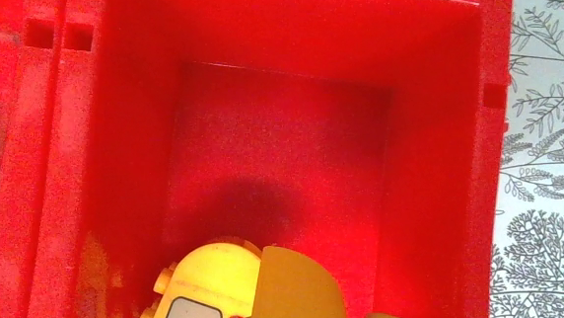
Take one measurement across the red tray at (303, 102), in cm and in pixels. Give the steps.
True size ≈ 11.7 cm
Edge pixels: (45, 177), (492, 214)
Size in the image = √((492 − 45)² + (214 − 177)²) = 449 px
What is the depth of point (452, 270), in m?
0.11
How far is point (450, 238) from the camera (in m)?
0.11
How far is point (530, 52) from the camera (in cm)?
19.5
